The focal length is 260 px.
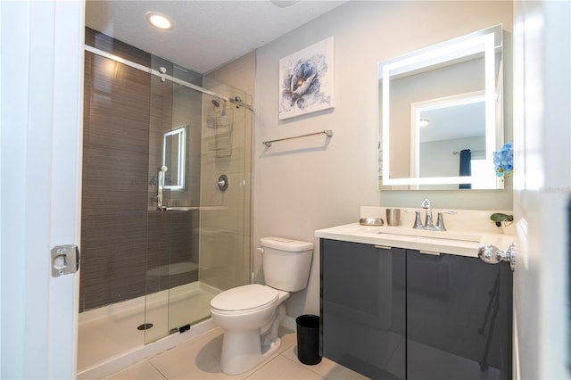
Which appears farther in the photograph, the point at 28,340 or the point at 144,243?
the point at 144,243

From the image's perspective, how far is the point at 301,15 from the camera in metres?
1.89

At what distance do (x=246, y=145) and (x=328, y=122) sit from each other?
33.2 inches

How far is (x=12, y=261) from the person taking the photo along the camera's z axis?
462 mm

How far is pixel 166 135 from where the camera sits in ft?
6.93

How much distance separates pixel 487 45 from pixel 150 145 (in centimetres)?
240

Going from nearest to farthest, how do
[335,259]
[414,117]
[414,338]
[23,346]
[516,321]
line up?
[23,346] < [516,321] < [414,338] < [335,259] < [414,117]

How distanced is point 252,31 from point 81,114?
1.89 meters

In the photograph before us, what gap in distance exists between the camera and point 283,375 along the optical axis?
4.94ft

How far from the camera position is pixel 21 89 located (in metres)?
0.47

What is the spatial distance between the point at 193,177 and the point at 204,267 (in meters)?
0.79

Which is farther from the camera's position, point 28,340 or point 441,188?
point 441,188

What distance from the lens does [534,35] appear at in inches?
9.3

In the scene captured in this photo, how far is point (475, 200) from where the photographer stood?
1.32 m

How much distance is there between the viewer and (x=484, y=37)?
4.23ft

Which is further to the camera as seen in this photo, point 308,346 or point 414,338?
point 308,346

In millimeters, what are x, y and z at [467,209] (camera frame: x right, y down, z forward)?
(953, 101, 1338)

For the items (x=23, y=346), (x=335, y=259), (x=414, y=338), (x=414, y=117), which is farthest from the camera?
(x=414, y=117)

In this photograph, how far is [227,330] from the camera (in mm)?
1519

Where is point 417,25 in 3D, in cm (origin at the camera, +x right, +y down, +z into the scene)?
(77, -97, 150)

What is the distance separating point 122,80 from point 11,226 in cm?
221

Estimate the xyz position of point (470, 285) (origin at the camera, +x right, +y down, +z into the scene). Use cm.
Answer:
(68, 35, 94)

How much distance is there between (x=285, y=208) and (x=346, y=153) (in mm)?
672
